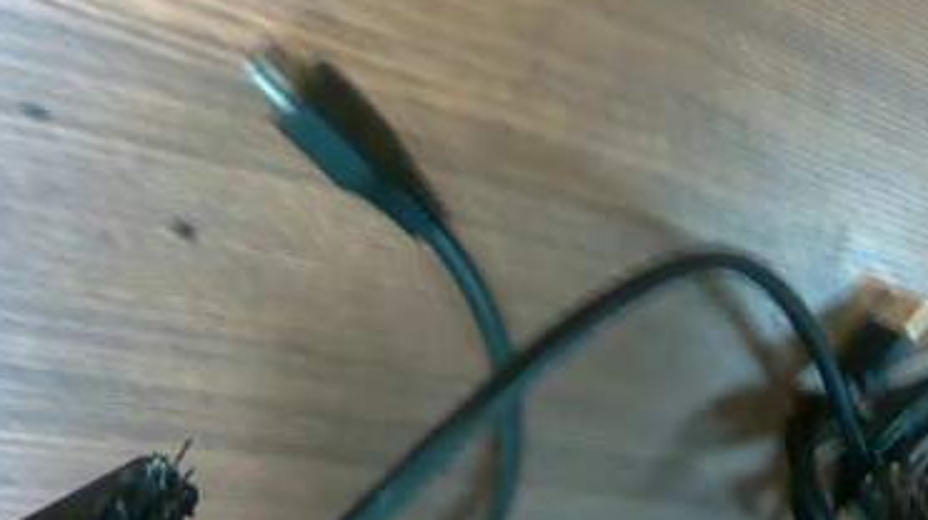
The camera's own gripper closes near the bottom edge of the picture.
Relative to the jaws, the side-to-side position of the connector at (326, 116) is 47 millimeters to the left.
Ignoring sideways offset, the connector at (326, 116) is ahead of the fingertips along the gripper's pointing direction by 96 millimeters.
